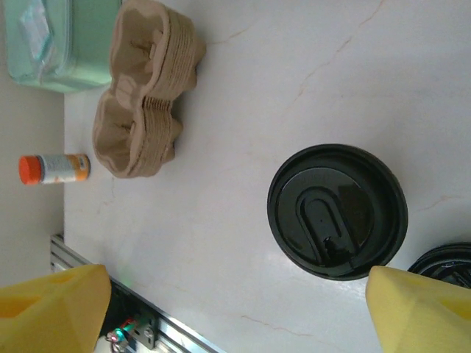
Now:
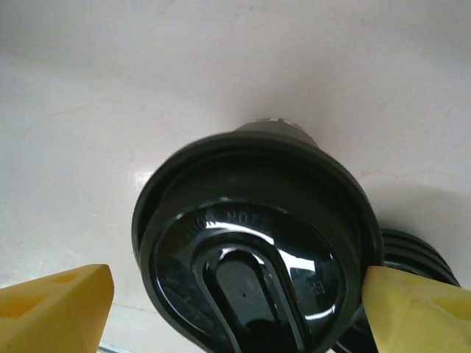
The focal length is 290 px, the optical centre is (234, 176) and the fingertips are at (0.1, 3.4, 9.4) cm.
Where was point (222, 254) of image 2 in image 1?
[309, 199]
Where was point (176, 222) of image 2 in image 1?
[287, 185]
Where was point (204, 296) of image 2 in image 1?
[301, 225]
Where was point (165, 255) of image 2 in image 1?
[281, 204]
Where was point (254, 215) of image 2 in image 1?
[322, 175]
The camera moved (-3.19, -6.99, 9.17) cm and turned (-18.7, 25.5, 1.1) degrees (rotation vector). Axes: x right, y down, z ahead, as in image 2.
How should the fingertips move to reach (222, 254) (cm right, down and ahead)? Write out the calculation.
In image 1: (309, 199)
Lens distortion: small
Corrected for the turn = (309, 199) rotated by (18.7, -25.5, -1.1) degrees = (176, 101)
Disparity in y = 101 - 254 = -153 px
Pixels from centre = 101 - 176 = -75 px
Depth = (focal length * move down - pixels from centre * move ahead) / disparity = (290 * (-6.99) - (-75) * 9.17) / (-153) = (-2027.1 - (-687.75)) / (-153) = -1339.35 / (-153) = 8.8 cm
Right of the camera = (x - centre x) * depth / focal length = (222 - 234) * 8.8 / 290 = -0.4 cm
Down from the camera = (y - centre y) * depth / focal length = (254 - 176) * 8.8 / 290 = 2.4 cm
Offset = (right, down, depth) - fingertips = (-0.4, 2.4, 8.8) - (0.1, 3.4, 9.4) = (-0.5, -1.0, -0.6) cm
Is that point where the fingertips would close? maybe
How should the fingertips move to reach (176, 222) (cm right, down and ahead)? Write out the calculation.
In image 1: (287, 185)
Lens distortion: small
Corrected for the turn = (287, 185) rotated by (18.7, -25.5, -1.1) degrees = (153, 85)
Disparity in y = 85 - 222 = -137 px
Pixels from centre = 85 - 176 = -91 px
Depth = (focal length * move down - pixels from centre * move ahead) / disparity = (290 * (-6.99) - (-91) * 9.17) / (-137) = (-2027.1 - (-834.47)) / (-137) = -1192.63 / (-137) = 8.7 cm
Right of the camera = (x - centre x) * depth / focal length = (176 - 234) * 8.7 / 290 = -1.7 cm
Down from the camera = (y - centre y) * depth / focal length = (222 - 176) * 8.7 / 290 = 1.4 cm
Offset = (right, down, depth) - fingertips = (-1.7, 1.4, 8.7) - (0.1, 3.4, 9.4) = (-1.8, -2.0, -0.7) cm
Is that point where the fingertips would close? no
